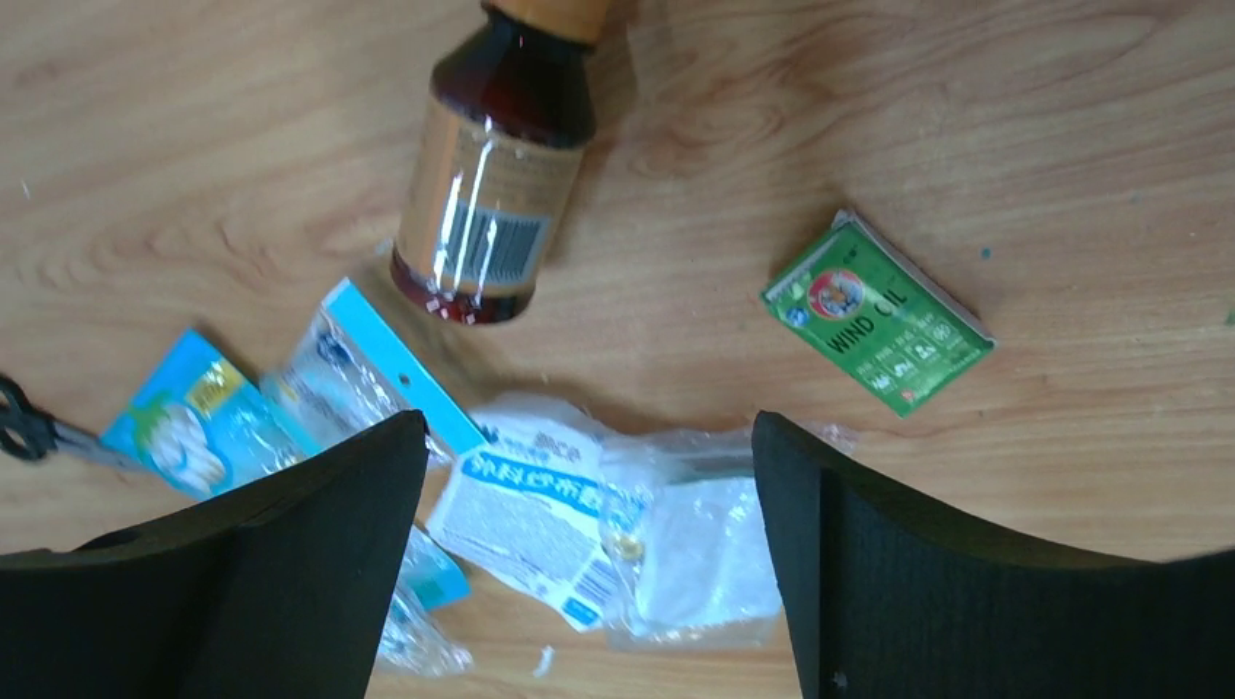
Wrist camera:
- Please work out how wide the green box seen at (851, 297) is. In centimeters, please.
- About 3.5 centimeters
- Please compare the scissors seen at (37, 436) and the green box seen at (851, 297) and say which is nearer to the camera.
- The green box
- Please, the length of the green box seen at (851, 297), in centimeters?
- About 5.7 centimeters
